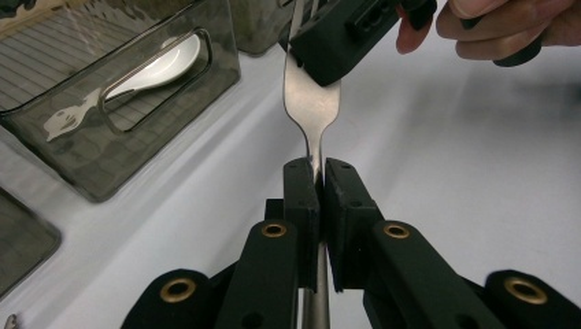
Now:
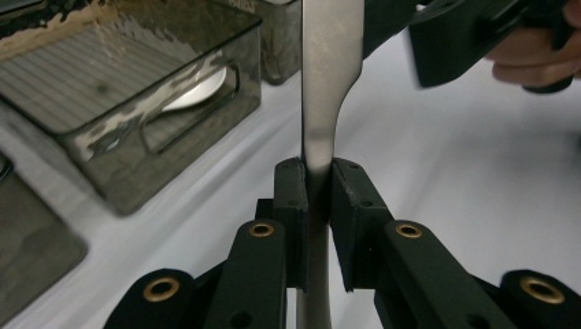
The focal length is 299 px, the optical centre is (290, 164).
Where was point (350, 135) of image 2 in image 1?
hidden
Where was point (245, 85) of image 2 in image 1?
[220, 56]
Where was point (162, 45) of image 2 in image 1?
[135, 25]
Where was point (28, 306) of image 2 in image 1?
[0, 300]
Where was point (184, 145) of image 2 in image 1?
[156, 124]
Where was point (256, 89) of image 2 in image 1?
[234, 61]
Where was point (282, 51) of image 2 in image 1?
[259, 18]
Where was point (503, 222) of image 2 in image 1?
[503, 181]
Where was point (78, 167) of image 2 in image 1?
[35, 151]
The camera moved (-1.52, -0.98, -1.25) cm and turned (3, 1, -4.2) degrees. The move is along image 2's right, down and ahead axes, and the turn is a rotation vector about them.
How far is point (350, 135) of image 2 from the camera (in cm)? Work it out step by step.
In image 1: hidden, so can't triangulate
Estimated depth ~ 25.4 cm
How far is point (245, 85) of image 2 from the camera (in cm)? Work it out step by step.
In image 1: (220, 56)
Lens distortion: small
Without the rotation = (220, 56) rotated by (-3, -1, 4.2) degrees = (223, 68)
Parallax in x = 223 - 245 = -22 px
Pixels from centre = 223 - 290 = -67 px
Depth = (focal length * move right - pixels from centre * move ahead) / parallax = (299 * (-1.52) - (-67) * (-1.25)) / (-22) = (-454.48 - 83.75) / (-22) = -538.23 / (-22) = 24.5 cm
